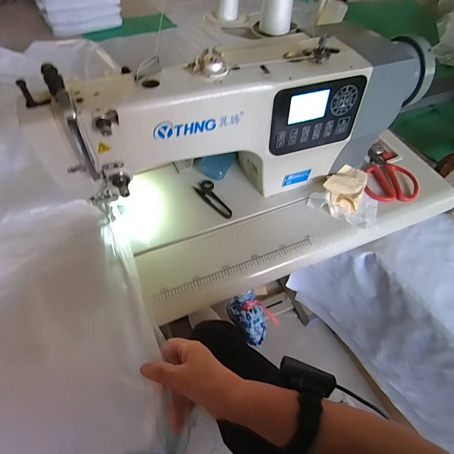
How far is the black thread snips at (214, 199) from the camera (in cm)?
55.4
